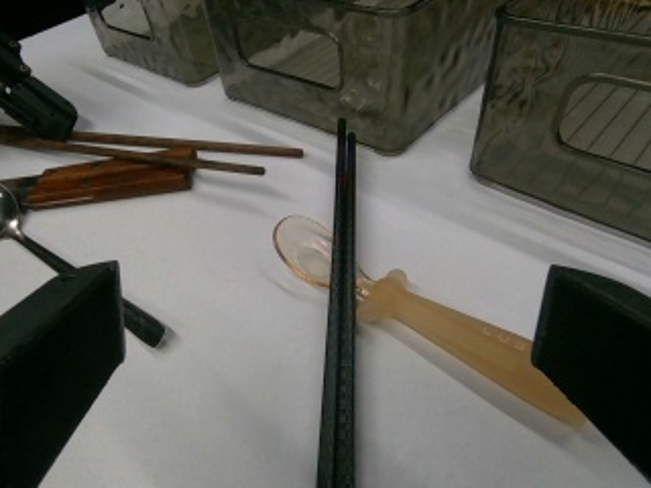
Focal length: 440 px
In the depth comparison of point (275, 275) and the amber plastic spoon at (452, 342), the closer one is the amber plastic spoon at (452, 342).
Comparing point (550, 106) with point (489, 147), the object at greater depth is point (489, 147).
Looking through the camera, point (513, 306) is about 175 millimeters away.
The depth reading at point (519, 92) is 187 millimeters.
